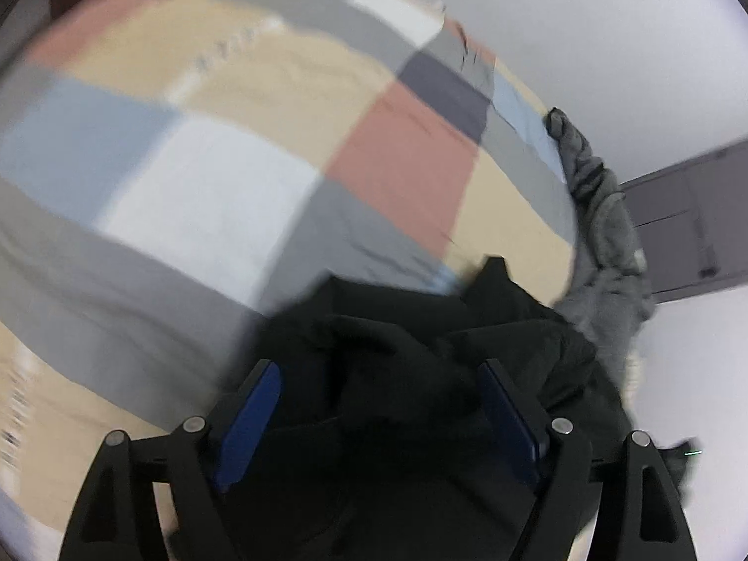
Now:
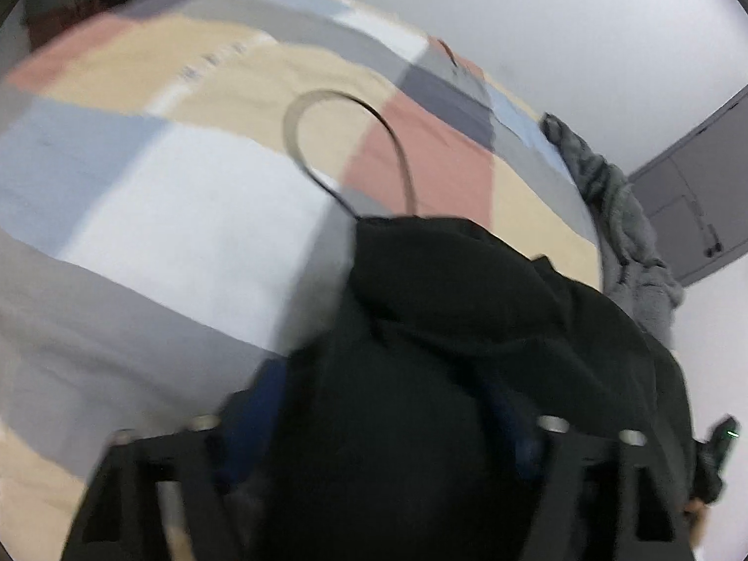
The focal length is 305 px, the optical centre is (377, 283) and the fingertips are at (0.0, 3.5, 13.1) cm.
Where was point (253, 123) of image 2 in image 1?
[252, 113]
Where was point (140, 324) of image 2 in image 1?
[156, 282]
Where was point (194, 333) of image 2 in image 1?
[197, 292]
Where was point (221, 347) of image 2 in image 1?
[217, 302]
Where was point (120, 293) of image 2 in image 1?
[140, 257]
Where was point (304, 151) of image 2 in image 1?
[294, 142]
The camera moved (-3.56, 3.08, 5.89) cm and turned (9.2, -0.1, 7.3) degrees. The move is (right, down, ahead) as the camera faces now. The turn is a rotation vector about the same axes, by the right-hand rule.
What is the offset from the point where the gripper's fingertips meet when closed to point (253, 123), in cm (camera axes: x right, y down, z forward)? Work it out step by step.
Same point in image 1: (252, 113)
Lens distortion: large, but it mostly cancels out here
With the camera's turn undone = (252, 113) rotated by (-9.2, 0.1, -7.3) degrees = (245, 188)
Parallax in y = 188 - 123 = 65 px
Pixels from centre = 188 - 283 = -95 px
Depth = (focal length * move down - pixels from centre * move ahead) / parallax = (305 * 3.08 - (-95) * 5.89) / 65 = (939.4 - (-559.55)) / 65 = 1498.95 / 65 = 23.1 cm
Right of the camera ≈ -11.2 cm
Down from the camera ≈ -14.4 cm
Offset = (right, down, depth) - fingertips = (-11.2, -14.4, 23.1) - (0.0, 3.5, 13.1) = (-11.2, -17.9, 10.0) cm
Between the fingers? no
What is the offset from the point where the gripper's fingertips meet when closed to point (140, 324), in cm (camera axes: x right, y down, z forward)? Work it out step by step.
Same point in image 1: (156, 282)
Lens distortion: large, but it mostly cancels out here
With the camera's turn undone = (156, 282) rotated by (-9.2, 0.1, -7.3) degrees = (157, 360)
Parallax in y = 360 - 324 = 36 px
Pixels from centre = 360 - 283 = 77 px
Depth = (focal length * move down - pixels from centre * move ahead) / parallax = (305 * 3.08 - 77 * 5.89) / 36 = (939.4 - 453.53) / 36 = 485.87 / 36 = 13.5 cm
Right of the camera ≈ -13.6 cm
Down from the camera ≈ 2.3 cm
Offset = (right, down, depth) - fingertips = (-13.6, 2.3, 13.5) - (0.0, 3.5, 13.1) = (-13.6, -1.2, 0.4) cm
Between the fingers? no
